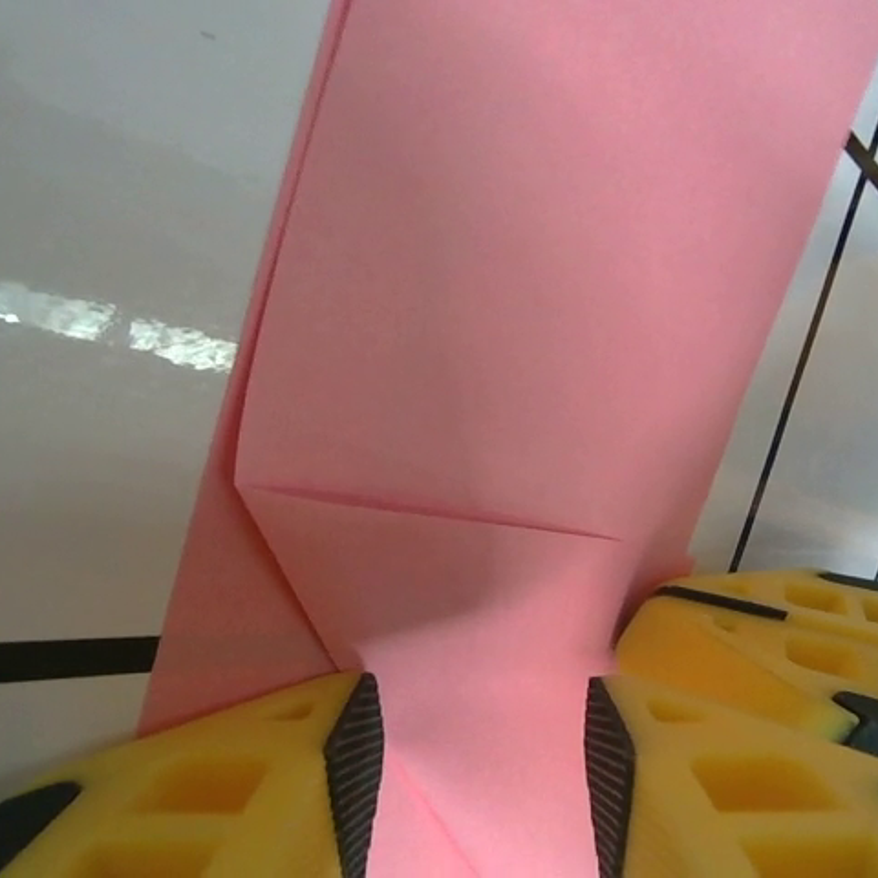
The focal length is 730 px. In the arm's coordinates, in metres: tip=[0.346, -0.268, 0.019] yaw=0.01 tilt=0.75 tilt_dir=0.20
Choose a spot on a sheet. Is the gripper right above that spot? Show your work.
Sheet: pixel (566, 293)
Going straight down, the gripper lands at: (431, 670)
Gap right in the picture ≈ 0.023 m
Gap up in the picture ≈ 0.050 m
Picture right, in the arm's axes = (cos(yaw), sin(yaw)) = (cos(0.01), sin(0.01)) = (1.000, 0.010)
Picture up, in the arm's axes = (-sin(yaw), cos(yaw)) = (-0.010, 1.000)
Move = gap right × picture right + gap up × picture up = 0.023 × (1.000, 0.010) + 0.050 × (-0.010, 1.000) = (0.022, 0.050) m
Goal = tip + move = (0.346, -0.268) + (0.022, 0.050) = (0.368, -0.218) m
Distance to move = √(0.022² + 0.050²) = 0.055 m
Lined up (within 0.02 m)? 0.055 ≥ 0.02, so no
